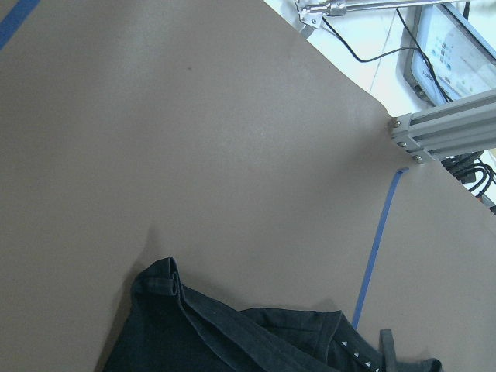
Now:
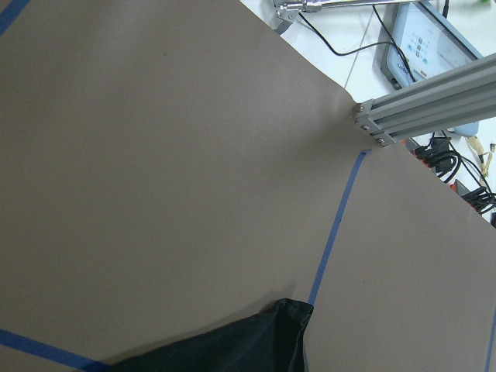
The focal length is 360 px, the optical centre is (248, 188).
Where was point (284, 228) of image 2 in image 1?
[322, 260]
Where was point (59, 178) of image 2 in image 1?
[73, 219]
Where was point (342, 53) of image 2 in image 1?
[365, 59]
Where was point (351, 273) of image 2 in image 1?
[391, 306]
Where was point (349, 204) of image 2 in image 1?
[387, 229]
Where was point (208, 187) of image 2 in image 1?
[240, 220]
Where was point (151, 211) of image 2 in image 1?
[179, 251]
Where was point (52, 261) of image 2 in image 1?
[67, 320]
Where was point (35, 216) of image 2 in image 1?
[46, 267]
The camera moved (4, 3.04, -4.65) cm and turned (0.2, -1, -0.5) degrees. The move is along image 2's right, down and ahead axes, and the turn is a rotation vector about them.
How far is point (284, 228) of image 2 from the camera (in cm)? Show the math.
Same point in image 1: (322, 260)
Lens distortion: small
Corrected for the turn = (322, 260) rotated by (-0.2, 1, 0.5) degrees = (328, 262)
Parallax in x = 328 − 284 = 44 px
Pixels from centre = 328 − 248 = 80 px
Depth = (focal length × move right − pixels from centre × move ahead) ÷ parallax = (360 × 4 − 80 × (-4.65)) ÷ 44 = (1440 − (-372)) ÷ 44 = 1812 ÷ 44 = 41.2 cm
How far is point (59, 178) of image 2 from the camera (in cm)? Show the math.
Same point in image 1: (73, 219)
Lens distortion: small
Corrected for the turn = (73, 219) rotated by (-0.2, 1, 0.5) degrees = (80, 219)
Parallax in y = 219 − 178 = 41 px
Pixels from centre = 219 − 188 = 31 px
Depth = (focal length × move down − pixels from centre × move ahead) ÷ parallax = (360 × 3.04 − 31 × (-4.65)) ÷ 41 = (1094.4 − (-144.15)) ÷ 41 = 1238.55 ÷ 41 = 30.2 cm
